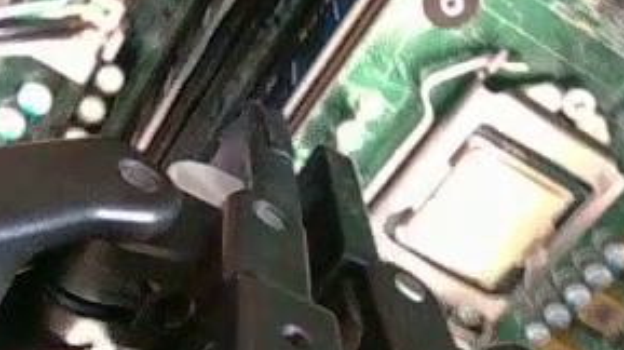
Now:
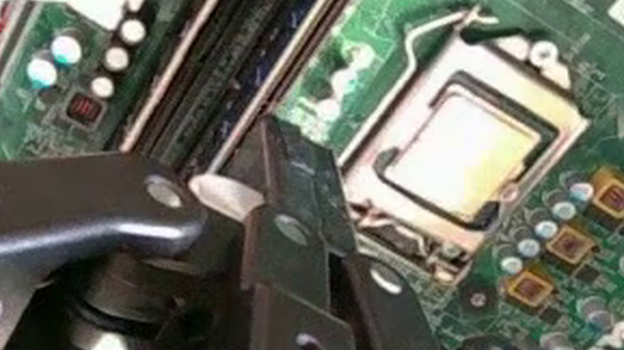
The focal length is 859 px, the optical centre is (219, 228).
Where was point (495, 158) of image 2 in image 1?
[521, 218]
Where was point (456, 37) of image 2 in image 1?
[479, 85]
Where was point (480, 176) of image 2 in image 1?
[504, 237]
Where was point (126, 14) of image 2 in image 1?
[100, 62]
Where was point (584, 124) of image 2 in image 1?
[623, 181]
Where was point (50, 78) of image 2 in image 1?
[18, 130]
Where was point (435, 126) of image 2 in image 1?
[453, 183]
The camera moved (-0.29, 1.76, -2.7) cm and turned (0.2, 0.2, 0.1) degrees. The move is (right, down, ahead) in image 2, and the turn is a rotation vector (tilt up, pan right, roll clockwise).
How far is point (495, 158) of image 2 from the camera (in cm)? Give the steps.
Match in image 1: (521, 218)
Lens distortion: small
With the camera's turn undone = (521, 218) rotated by (-0.2, -0.2, -0.1) degrees = (518, 220)
Shift in y = 220 − 158 = 62 px
Pixels from centre = 220 − 228 = -8 px
Depth = (focal length × move down − pixels from centre × move ahead) ÷ shift = (859 × 1.76 − (-8) × (-2.7)) ÷ 62 = (1511.84 − 21.6) ÷ 62 = 1490.24 ÷ 62 = 24.0 cm
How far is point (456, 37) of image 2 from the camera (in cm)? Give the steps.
Match in image 1: (479, 85)
Lens distortion: small
With the camera's turn undone = (479, 85) rotated by (-0.2, -0.2, -0.1) degrees = (475, 88)
Shift in y = 88 − 37 = 51 px
Pixels from centre = 88 − 228 = -140 px
Depth = (focal length × move down − pixels from centre × move ahead) ÷ shift = (859 × 1.76 − (-140) × (-2.7)) ÷ 51 = (1511.84 − 378) ÷ 51 = 1133.84 ÷ 51 = 22.2 cm
